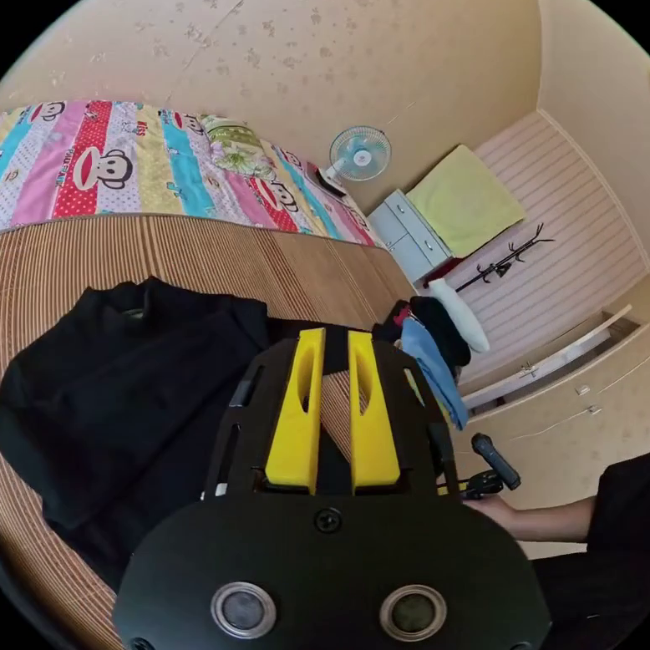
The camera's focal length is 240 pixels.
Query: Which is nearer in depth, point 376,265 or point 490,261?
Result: point 376,265
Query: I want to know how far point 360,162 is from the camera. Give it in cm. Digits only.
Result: 110.1
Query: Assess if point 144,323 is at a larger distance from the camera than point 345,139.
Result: No
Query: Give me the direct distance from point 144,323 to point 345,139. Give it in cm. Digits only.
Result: 125.5
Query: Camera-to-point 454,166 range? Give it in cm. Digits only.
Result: 164.4
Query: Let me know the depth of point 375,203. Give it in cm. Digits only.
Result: 198.0
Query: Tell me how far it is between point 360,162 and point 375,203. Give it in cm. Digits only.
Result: 95.0
